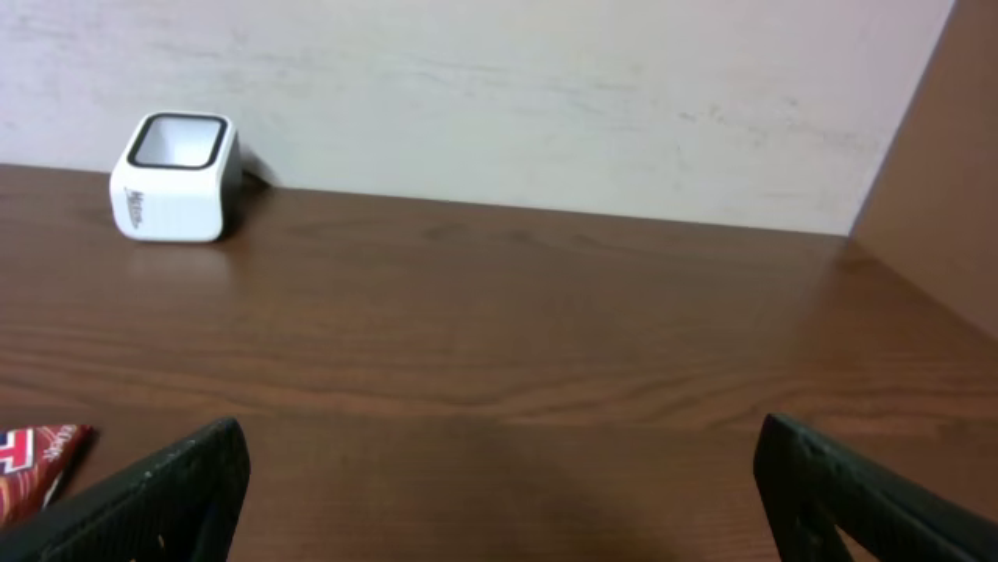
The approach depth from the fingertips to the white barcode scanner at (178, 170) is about 14 in.
